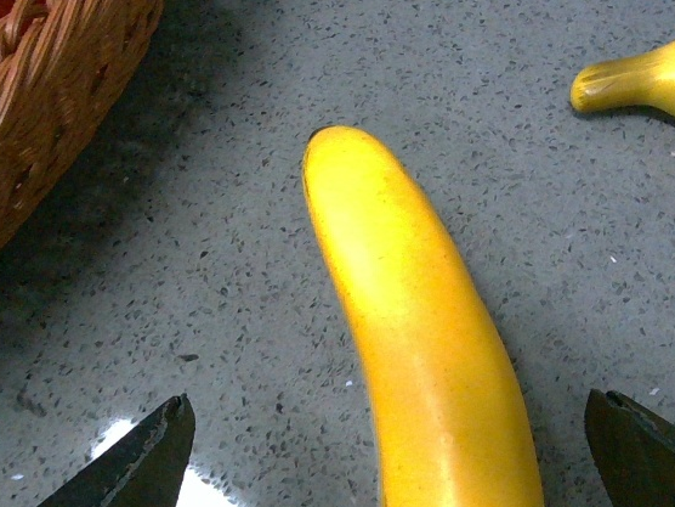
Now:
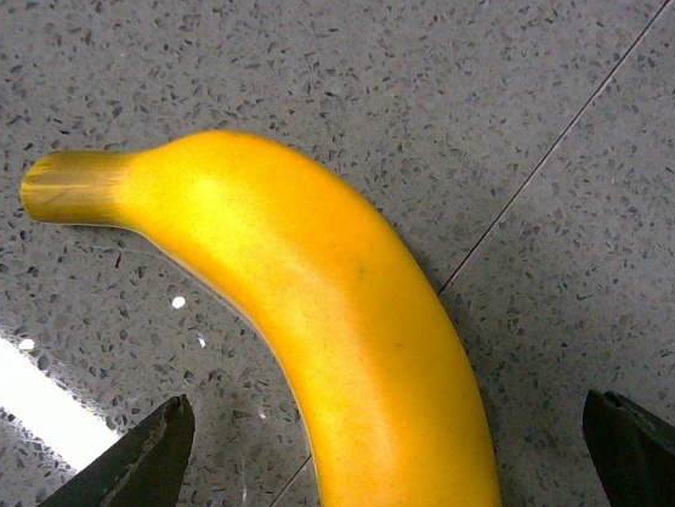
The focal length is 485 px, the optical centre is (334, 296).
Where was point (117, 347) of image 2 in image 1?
[648, 185]
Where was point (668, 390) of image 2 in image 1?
out of view
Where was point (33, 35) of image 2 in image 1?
[510, 22]
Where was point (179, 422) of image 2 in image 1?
on the gripper
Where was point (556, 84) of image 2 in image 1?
out of view
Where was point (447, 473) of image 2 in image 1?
out of view
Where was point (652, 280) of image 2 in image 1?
out of view
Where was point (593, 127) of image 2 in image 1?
out of view
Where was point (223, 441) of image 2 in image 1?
out of view
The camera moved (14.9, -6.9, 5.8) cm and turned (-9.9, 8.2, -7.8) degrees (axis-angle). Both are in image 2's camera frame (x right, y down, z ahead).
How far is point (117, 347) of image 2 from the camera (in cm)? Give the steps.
Same point in image 1: (648, 185)
Lens distortion: small
With the camera's turn undone = (648, 185) rotated by (9.9, -8.2, 7.8) degrees = (586, 144)
Parallax in x = 586 - 117 = 469 px
Pixels from centre = 586 - 334 = 252 px
Depth = (focal length · move right - pixels from centre · move ahead) / parallax = (485 · 14.9 - 252 · 5.8) / 469 = (7226.5 - 1461.6) / 469 = 5764.9 / 469 = 12.3 cm
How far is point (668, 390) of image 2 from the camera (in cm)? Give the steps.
Same point in image 1: out of view, so can't triangulate
Estimated depth ≈ 13.3 cm
